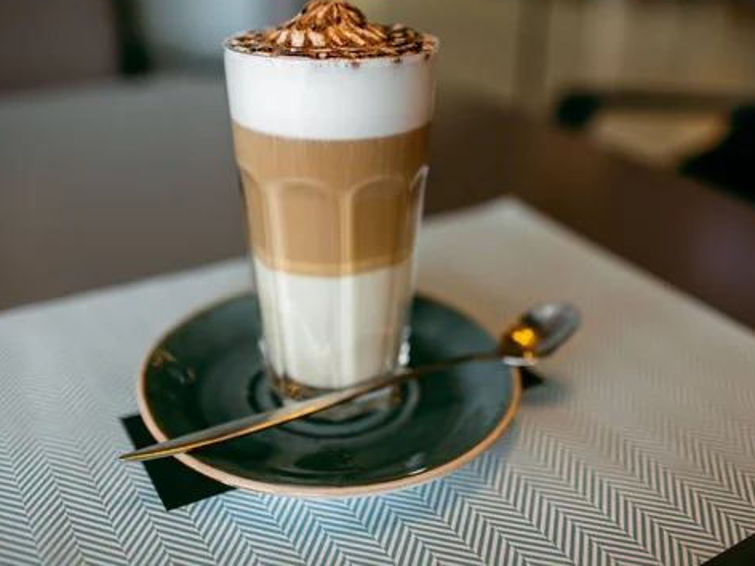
**how far apart the spoon handle at (293, 411) and the tall latte glass at (333, 187)
Measure in cm. Just the number.**
8.9

**What's the range from the camera to the spoon handle? Measure in cm. Just the number.**
43.9

**am i right that the spot at (461, 333) is further from camera than the dark ceramic saucer at (327, 450)**
yes

